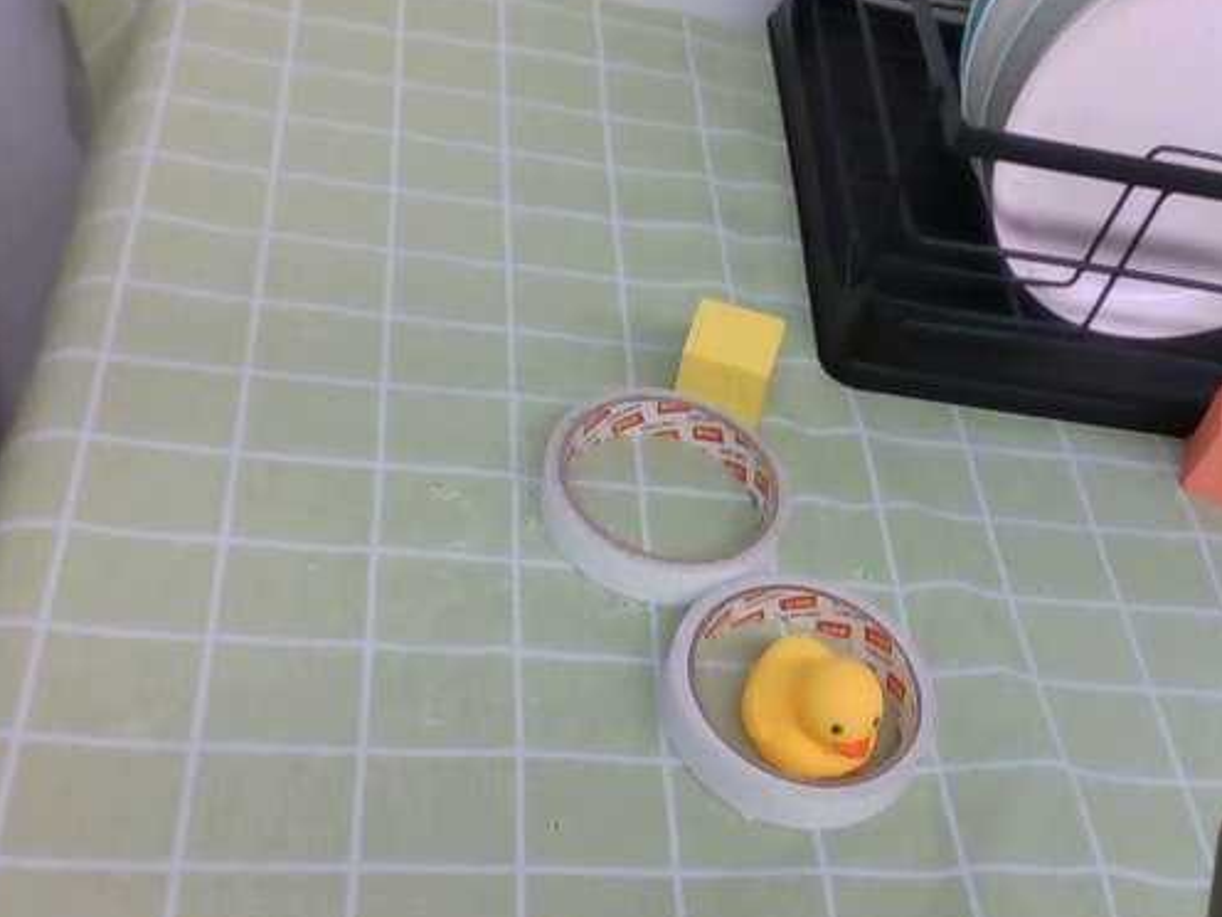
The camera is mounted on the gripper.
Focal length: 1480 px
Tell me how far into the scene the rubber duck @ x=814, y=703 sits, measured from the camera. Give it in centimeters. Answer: Approx. 48.1 centimeters.
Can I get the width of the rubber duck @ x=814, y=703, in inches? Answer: Approx. 1.9 inches.
